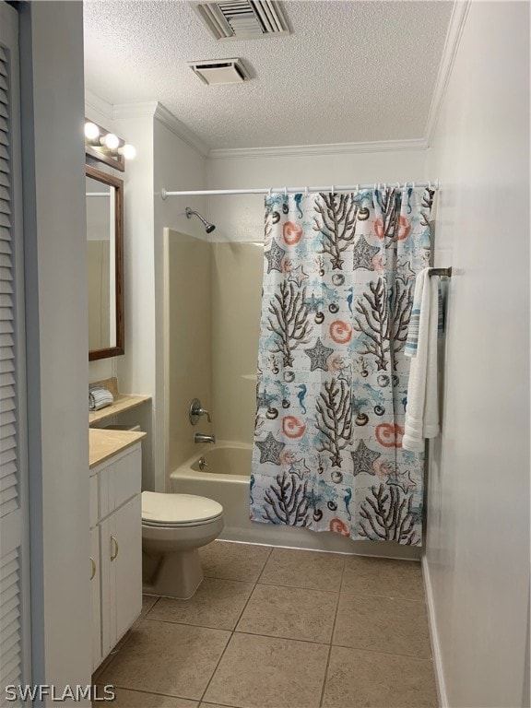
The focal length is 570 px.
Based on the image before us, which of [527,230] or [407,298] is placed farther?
[407,298]

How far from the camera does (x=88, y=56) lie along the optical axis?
98.7 inches

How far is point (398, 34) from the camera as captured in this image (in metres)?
2.24

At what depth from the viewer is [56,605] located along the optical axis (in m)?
1.38

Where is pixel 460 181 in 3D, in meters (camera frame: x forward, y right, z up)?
(1.96, 0.67, 0.60)

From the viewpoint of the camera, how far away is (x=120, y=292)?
3164 millimetres

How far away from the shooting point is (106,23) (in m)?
2.21

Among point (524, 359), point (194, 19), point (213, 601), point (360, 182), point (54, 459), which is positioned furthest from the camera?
point (360, 182)

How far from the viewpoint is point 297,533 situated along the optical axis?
333 cm

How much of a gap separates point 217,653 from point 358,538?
1.10 m

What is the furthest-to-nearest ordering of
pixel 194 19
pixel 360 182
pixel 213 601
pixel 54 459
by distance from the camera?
pixel 360 182 → pixel 213 601 → pixel 194 19 → pixel 54 459

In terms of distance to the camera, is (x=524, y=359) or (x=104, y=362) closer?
(x=524, y=359)

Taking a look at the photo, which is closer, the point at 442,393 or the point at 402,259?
the point at 442,393

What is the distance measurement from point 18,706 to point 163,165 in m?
2.79

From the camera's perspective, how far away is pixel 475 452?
59.5 inches

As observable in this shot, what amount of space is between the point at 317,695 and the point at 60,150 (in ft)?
6.59

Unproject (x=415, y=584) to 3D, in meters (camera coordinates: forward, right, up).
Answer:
(2.92, 0.77, -1.19)

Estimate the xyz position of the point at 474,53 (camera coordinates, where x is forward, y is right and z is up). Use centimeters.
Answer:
(174, 64, 92)

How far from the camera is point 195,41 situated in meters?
2.35

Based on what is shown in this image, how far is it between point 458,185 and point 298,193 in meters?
1.25

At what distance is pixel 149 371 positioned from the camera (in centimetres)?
328

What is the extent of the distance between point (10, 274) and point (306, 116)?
2466 millimetres

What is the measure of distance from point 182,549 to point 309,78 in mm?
2309
